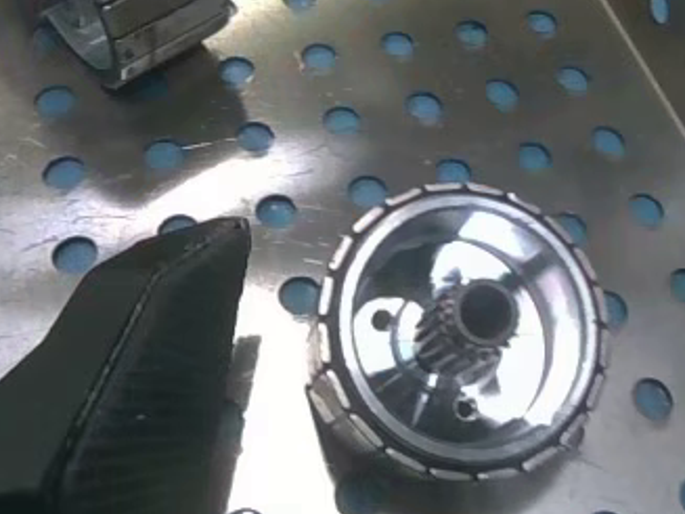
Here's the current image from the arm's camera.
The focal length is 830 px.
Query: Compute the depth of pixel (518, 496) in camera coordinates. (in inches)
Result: approximately 4.4 inches
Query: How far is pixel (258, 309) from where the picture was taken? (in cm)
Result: approximately 12.2 centimeters
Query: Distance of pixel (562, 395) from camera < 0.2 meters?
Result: yes
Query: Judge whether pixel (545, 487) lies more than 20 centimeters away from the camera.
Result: no
